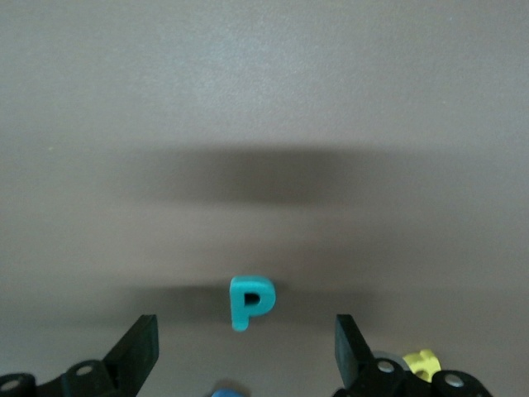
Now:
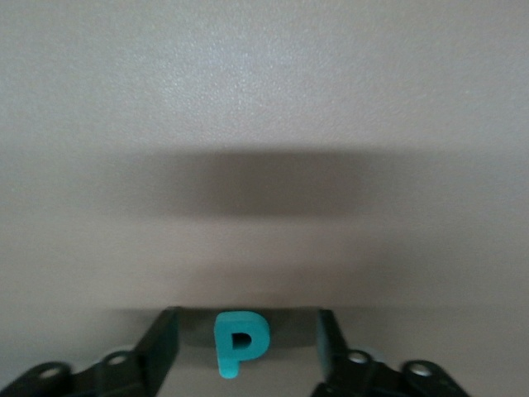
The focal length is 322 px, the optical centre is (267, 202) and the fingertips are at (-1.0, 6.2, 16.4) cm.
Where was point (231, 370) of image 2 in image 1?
[242, 324]
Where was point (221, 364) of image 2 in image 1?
[234, 319]
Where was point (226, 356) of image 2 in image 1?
[238, 312]
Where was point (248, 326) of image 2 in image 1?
[257, 287]
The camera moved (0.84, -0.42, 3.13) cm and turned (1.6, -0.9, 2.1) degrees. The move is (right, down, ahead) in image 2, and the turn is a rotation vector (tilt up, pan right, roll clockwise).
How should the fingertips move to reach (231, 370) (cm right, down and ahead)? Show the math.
In image 1: (242, 324)
Lens distortion: small
With the camera's turn undone = (242, 324) rotated by (-1.6, 0.9, -2.1) degrees = (252, 335)
Shift in y = 335 − 370 = -35 px
Pixels from centre = 335 − 202 = 133 px
Depth = (focal length × move down − pixels from centre × move ahead) / shift = (322 × (-0.42) − 133 × 3.13) / (-35) = (-135.24 − 416.29) / (-35) = -551.53 / (-35) = 15.8 cm
Right of the camera = (x − centre x) × depth / focal length = (231 − 267) × 15.8 / 322 = -1.8 cm
Down from the camera = (y − centre y) × depth / focal length = (370 − 202) × 15.8 / 322 = 8.2 cm
Offset = (right, down, depth) − fingertips = (-1.8, 8.2, 15.8) − (-1.0, 6.2, 16.4) = (-0.8, 2.0, -0.6) cm
Would the fingertips close on that exact spot? no
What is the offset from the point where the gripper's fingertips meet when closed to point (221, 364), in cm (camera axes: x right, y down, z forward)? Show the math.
In image 1: (234, 319)
Lens distortion: small
With the camera's turn undone = (234, 319) rotated by (-1.6, 0.9, -2.1) degrees = (243, 330)
Shift in y = 330 − 364 = -34 px
Pixels from centre = 330 − 202 = 128 px
Depth = (focal length × move down − pixels from centre × move ahead) / shift = (322 × (-0.42) − 128 × 3.13) / (-34) = (-135.24 − 400.64) / (-34) = -535.88 / (-34) = 15.8 cm
Right of the camera = (x − centre x) × depth / focal length = (221 − 267) × 15.8 / 322 = -2.3 cm
Down from the camera = (y − centre y) × depth / focal length = (364 − 202) × 15.8 / 322 = 7.9 cm
Offset = (right, down, depth) − fingertips = (-2.3, 7.9, 15.8) − (-1.0, 6.2, 16.4) = (-1.3, 1.7, -0.6) cm
Would the fingertips close on that exact spot? maybe
